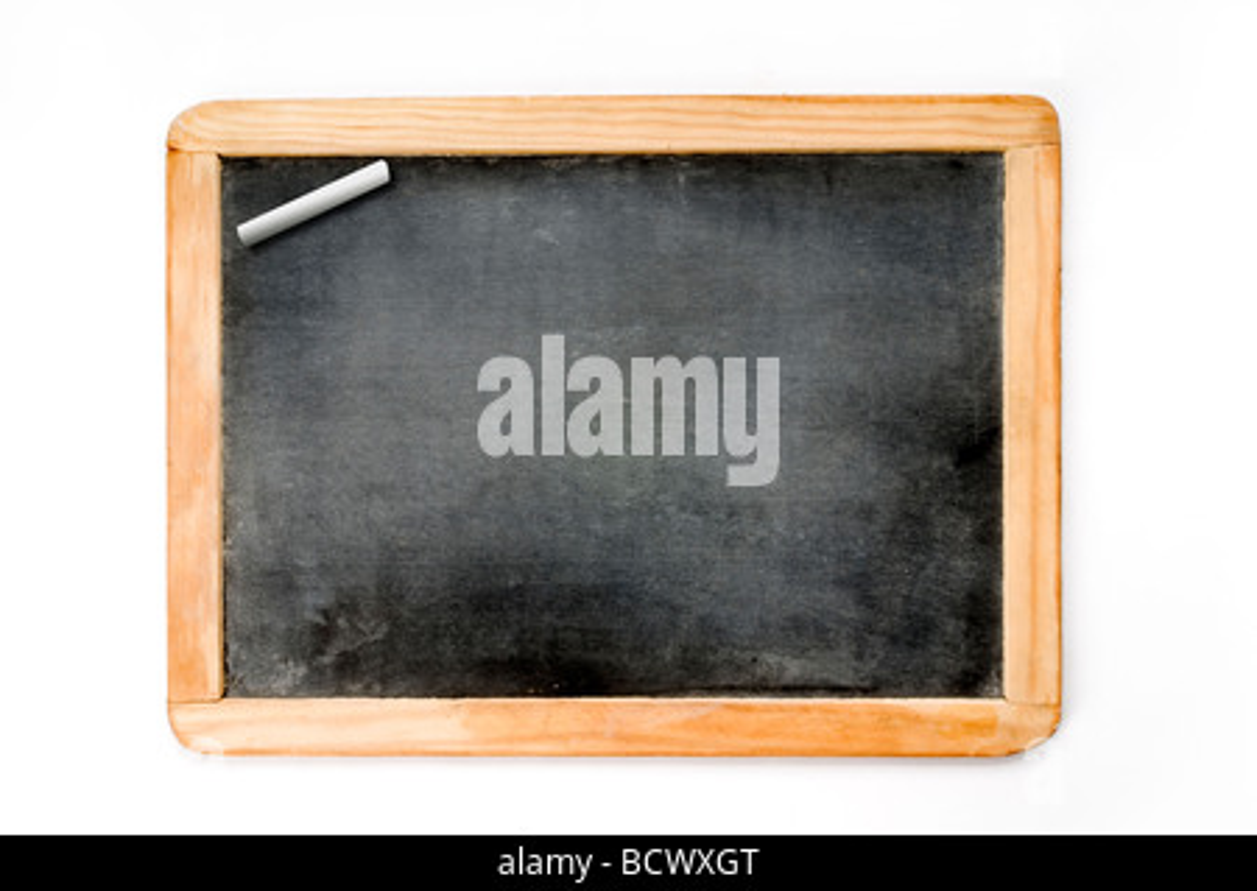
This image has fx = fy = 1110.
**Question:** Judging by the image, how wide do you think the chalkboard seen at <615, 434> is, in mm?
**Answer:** 411 mm.

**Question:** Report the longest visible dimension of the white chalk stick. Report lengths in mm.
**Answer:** 74 mm.

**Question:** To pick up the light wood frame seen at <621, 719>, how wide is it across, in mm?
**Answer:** 412 mm.

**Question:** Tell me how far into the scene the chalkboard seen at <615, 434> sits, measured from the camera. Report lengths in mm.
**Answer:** 518 mm.

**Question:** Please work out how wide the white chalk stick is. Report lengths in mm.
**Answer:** 10 mm.

